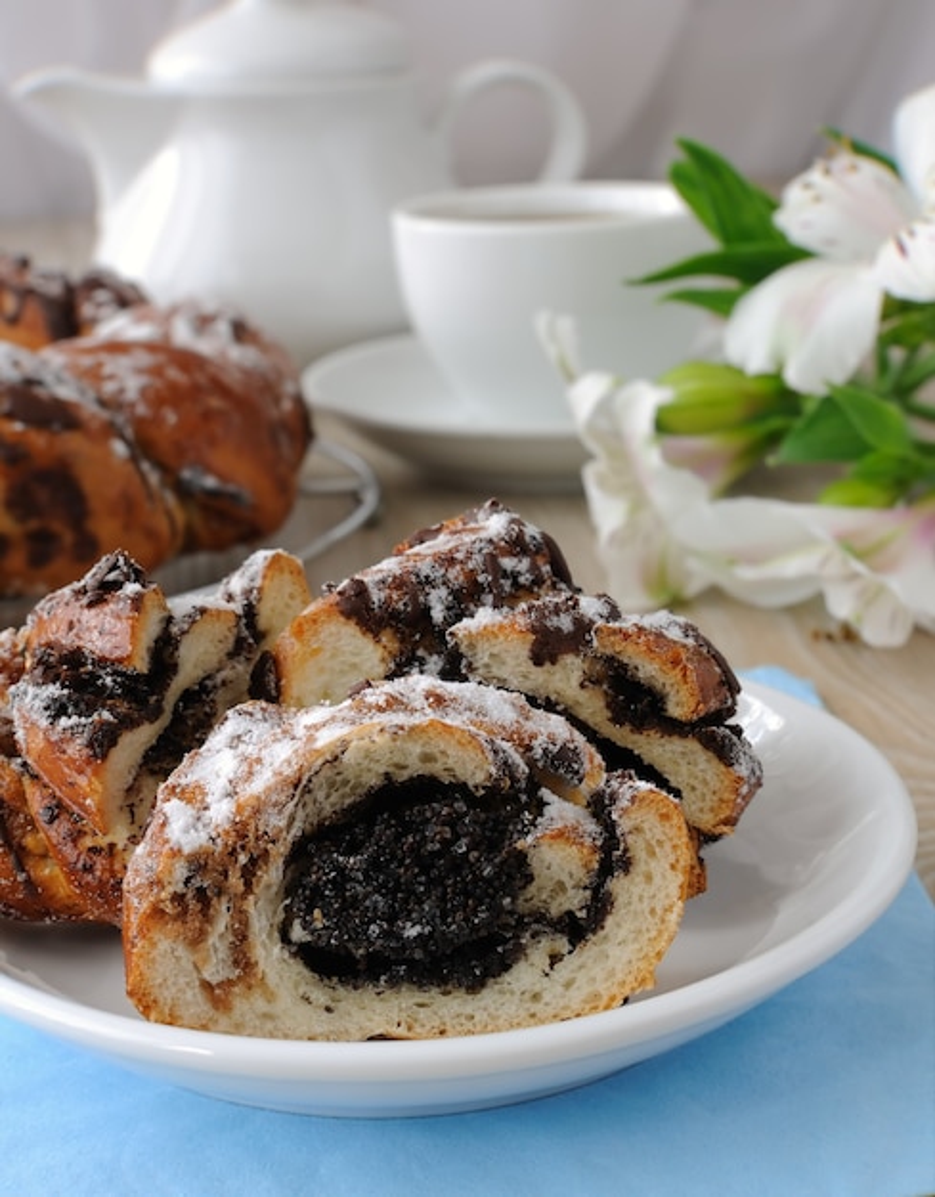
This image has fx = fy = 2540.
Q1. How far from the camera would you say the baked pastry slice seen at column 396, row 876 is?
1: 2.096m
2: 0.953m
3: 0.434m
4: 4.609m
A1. 3

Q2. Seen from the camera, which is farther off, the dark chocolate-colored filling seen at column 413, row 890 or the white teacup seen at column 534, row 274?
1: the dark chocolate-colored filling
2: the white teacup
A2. 2

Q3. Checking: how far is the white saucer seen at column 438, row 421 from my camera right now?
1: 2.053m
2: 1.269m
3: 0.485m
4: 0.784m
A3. 4

